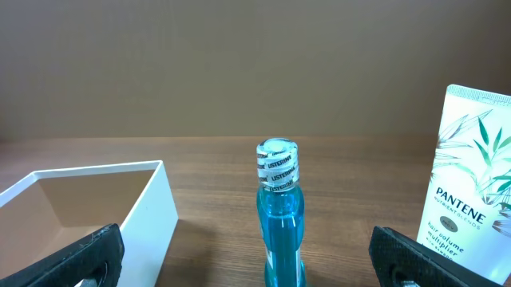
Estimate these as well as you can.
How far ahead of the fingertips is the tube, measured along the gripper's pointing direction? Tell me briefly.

It's 6cm.

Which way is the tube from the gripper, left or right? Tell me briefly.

Confirmed: right.

